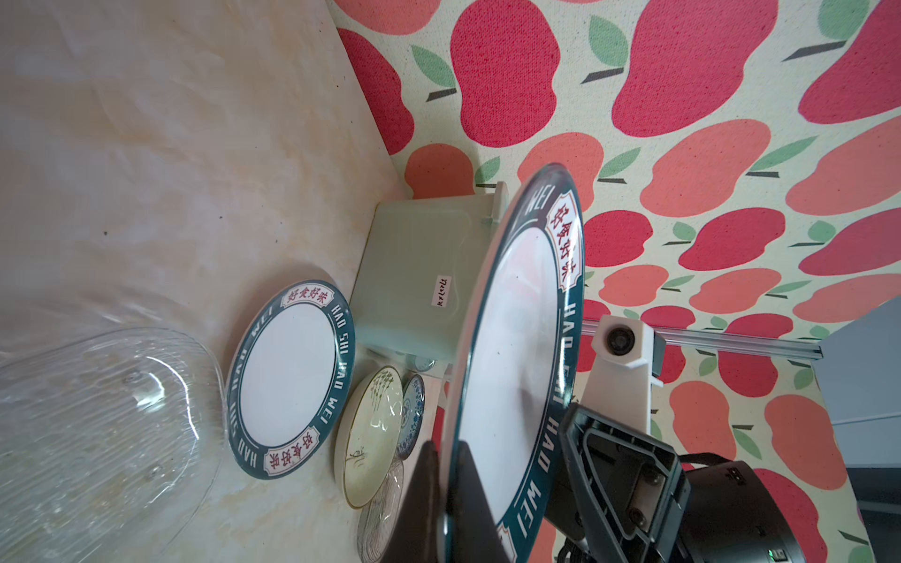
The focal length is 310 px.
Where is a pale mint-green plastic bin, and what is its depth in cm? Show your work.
Location: (430, 237)
Edges: (400, 353), (444, 197)
Apparent span = √((444 - 400)² + (353 - 197)²) = 162 px
True span ≈ 20.5 cm
Distance = focal length × true span / apparent span = 310 × 20.5 / 162 = 39.2 cm
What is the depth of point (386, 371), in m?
0.500
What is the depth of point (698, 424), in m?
0.792
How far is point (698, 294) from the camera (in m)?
0.746
